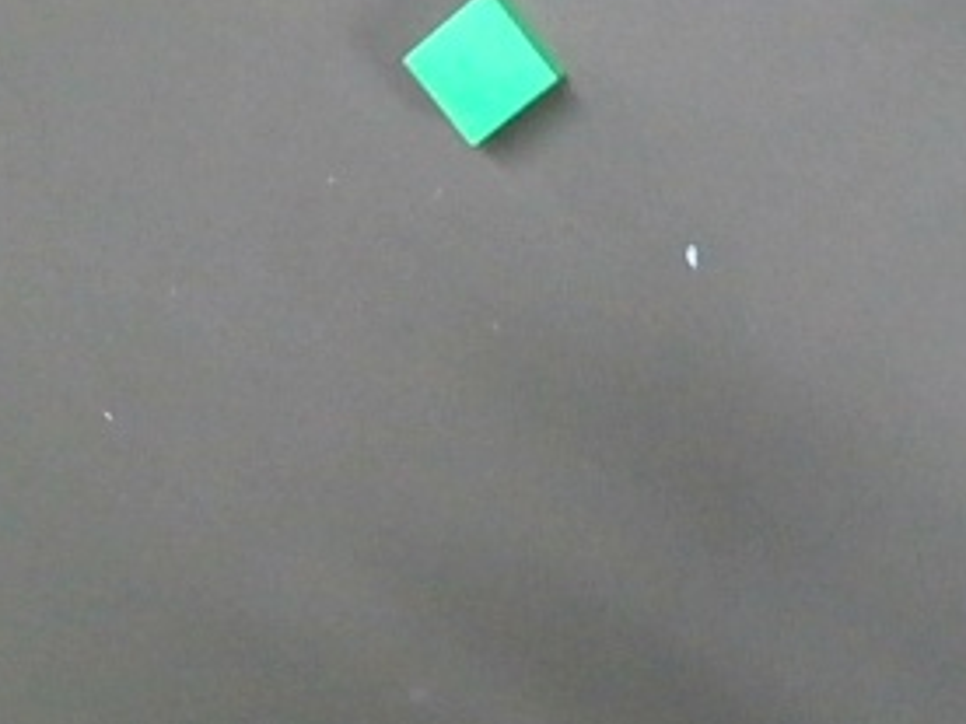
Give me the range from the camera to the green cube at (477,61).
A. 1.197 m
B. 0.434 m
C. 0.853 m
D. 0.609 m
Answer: B
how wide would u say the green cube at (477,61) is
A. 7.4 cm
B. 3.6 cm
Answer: B
